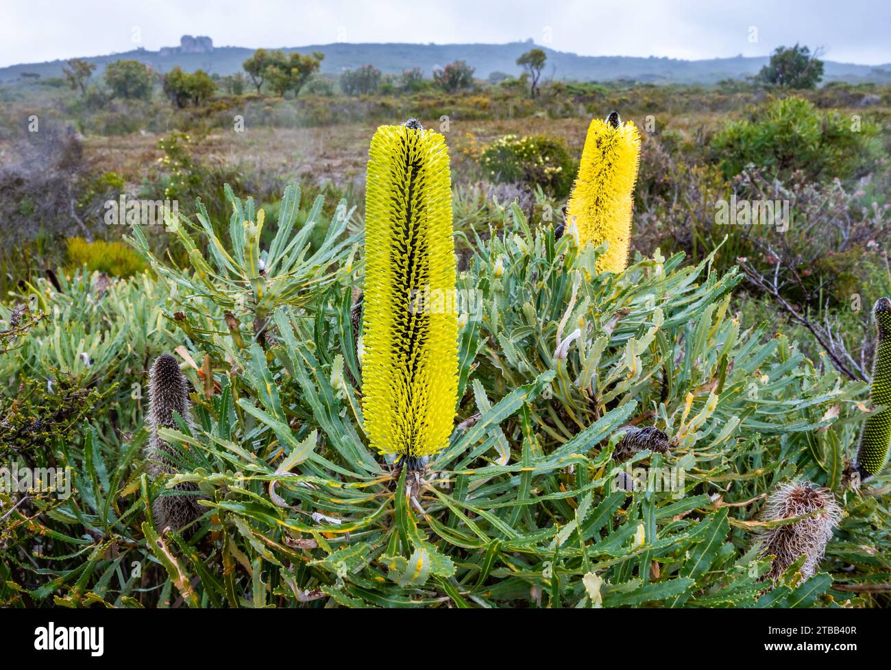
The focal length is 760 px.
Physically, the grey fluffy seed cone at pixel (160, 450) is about 15.4cm in length.
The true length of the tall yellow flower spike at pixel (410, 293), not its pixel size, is 24.5cm.
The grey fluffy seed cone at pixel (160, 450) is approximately 4.2cm in width.
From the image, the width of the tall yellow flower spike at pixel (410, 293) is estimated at 6.3cm.
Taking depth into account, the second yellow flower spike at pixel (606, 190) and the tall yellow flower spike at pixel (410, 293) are 37.9cm apart.
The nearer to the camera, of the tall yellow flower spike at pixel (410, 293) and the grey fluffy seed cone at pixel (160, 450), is the tall yellow flower spike.
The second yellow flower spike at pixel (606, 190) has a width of 6.6cm.
